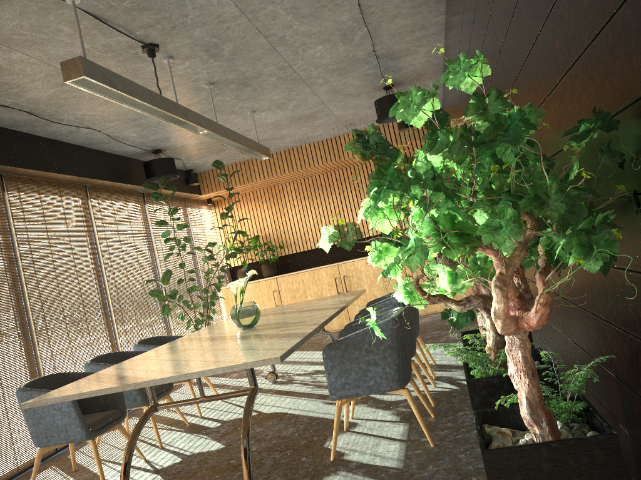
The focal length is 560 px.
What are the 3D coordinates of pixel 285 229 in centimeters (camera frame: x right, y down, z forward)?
(-72, -21, 1131)

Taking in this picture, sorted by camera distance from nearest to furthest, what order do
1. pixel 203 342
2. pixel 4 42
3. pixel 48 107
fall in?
pixel 4 42 → pixel 203 342 → pixel 48 107

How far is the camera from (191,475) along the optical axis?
4335mm

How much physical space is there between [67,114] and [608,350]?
5.60 meters

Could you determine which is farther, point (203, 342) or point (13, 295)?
point (13, 295)

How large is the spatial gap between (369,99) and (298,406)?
4.42 m

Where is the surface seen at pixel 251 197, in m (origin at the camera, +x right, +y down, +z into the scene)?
(-1.43, -0.88, 11.45)

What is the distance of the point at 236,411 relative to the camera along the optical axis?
6.04 meters

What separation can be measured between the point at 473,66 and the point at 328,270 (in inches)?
355

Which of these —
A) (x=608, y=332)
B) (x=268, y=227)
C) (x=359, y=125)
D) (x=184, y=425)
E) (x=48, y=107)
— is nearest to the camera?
(x=608, y=332)

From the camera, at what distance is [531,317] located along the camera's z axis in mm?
1418

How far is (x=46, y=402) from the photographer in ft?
11.9

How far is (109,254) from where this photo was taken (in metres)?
7.59

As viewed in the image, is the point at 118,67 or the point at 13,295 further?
the point at 13,295

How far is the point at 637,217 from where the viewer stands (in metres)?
1.49

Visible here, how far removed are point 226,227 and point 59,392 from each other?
7912mm

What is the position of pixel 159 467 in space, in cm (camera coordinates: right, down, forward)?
(-137, 193, 471)

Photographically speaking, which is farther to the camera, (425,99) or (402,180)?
(402,180)

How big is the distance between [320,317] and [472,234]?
350cm

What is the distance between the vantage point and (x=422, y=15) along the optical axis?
5281mm

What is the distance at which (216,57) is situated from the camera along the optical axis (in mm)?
5225

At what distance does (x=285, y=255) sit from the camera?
11.5 meters

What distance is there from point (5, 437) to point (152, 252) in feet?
12.7
